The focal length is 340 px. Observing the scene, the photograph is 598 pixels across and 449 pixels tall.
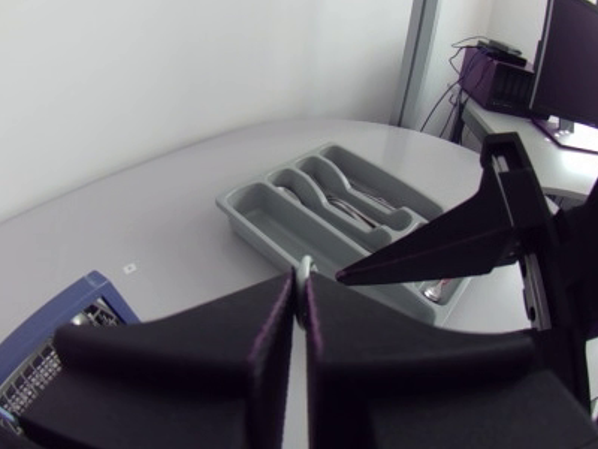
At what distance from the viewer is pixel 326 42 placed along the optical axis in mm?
843

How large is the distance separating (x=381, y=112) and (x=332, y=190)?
774 mm

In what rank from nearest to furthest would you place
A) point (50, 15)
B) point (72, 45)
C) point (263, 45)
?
point (50, 15)
point (72, 45)
point (263, 45)

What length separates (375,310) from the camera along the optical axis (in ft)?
0.22

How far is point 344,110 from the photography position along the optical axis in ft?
3.50

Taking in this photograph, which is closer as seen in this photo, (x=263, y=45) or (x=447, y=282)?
(x=447, y=282)

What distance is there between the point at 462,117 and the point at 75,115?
134.0 cm

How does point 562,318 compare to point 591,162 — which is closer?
point 562,318

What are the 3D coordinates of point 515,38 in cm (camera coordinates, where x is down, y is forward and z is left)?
(-105.7, 146.7, -127.3)

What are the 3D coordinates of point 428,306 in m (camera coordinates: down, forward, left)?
(0.106, 0.401, -0.163)

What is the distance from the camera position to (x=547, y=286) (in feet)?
0.35

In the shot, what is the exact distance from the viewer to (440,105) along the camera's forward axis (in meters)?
1.29

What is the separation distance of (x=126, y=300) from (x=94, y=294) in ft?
0.83

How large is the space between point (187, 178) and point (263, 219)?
0.19 metres

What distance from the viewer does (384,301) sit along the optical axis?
17.56 inches

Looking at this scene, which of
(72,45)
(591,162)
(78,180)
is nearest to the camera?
(72,45)

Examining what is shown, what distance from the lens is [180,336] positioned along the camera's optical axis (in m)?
0.05

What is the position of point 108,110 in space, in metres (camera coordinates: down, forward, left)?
(-0.212, 0.555, 0.371)

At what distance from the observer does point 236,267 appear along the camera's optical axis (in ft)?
1.57

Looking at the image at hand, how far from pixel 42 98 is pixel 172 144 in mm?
317

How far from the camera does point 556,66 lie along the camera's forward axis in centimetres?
77.1

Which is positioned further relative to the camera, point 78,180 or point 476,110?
point 476,110

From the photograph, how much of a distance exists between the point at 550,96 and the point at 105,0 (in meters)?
1.25
